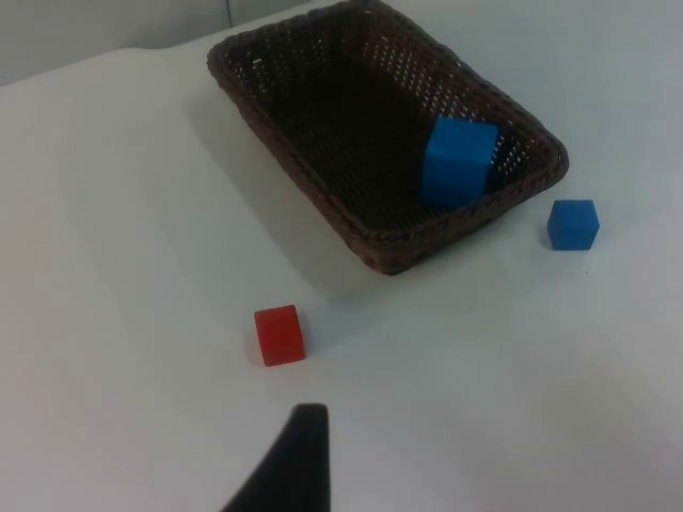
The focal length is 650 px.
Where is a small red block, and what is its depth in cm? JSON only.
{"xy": [281, 340], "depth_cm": 43.4}
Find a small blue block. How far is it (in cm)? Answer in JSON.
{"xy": [572, 223], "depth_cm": 50.0}
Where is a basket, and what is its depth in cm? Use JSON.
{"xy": [343, 85], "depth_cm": 64.8}
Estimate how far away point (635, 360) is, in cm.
45.3
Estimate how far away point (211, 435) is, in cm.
42.2
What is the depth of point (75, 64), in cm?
70.1
